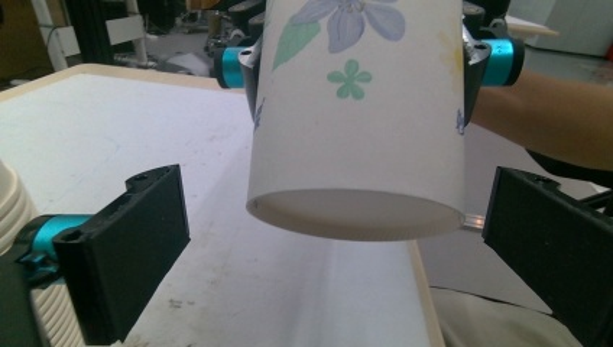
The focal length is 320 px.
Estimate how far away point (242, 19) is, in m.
0.14
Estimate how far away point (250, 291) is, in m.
0.21
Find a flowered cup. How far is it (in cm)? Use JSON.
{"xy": [359, 158], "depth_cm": 7.8}
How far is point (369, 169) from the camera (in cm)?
7.8
